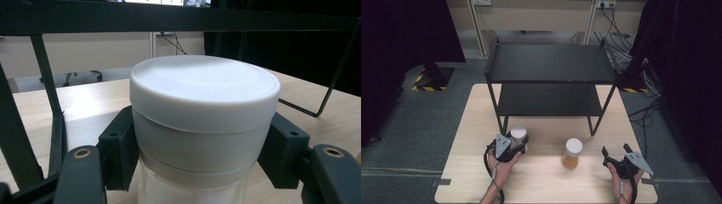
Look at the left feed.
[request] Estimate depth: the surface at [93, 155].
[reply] 6.4 centimetres
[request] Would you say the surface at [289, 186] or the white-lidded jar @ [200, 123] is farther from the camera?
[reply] the surface at [289, 186]
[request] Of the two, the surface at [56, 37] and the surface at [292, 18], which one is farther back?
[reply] the surface at [56, 37]
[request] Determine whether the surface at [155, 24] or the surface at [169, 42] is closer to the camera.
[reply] the surface at [155, 24]
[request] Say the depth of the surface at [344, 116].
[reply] 38.1 centimetres
